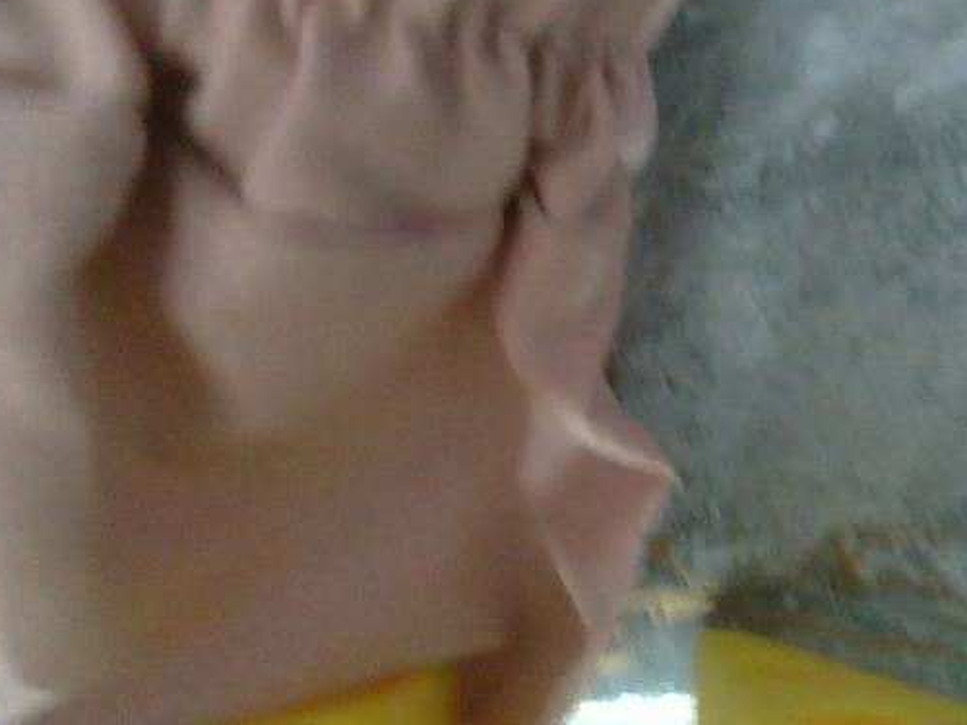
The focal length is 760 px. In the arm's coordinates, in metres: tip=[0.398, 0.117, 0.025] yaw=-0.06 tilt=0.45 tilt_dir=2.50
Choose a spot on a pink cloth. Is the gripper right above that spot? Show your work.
Pink cloth: at (181, 466)
Spot straight below the gripper: (577, 671)
Error right in the image: about -0.026 m
Error up in the image: about 0.032 m
Image right, in the arm's axes = (cos(yaw), sin(yaw)) = (cos(-0.06), sin(-0.06)) = (0.998, -0.060)
Image up, in the arm's axes = (-sin(yaw), cos(yaw)) = (0.060, 0.998)
Move = error right * image right + error up * image up = -0.026 * (0.998, -0.060) + 0.032 * (0.060, 0.998) = (-0.024, 0.033) m
Target = tip + move = (0.398, 0.117) + (-0.024, 0.033) = (0.374, 0.150) m
Length of the move = sqrt((-0.024)^2 + 0.033^2) = 0.041 m
Lined up (within 0.02 m)? 0.041 >= 0.02, so no
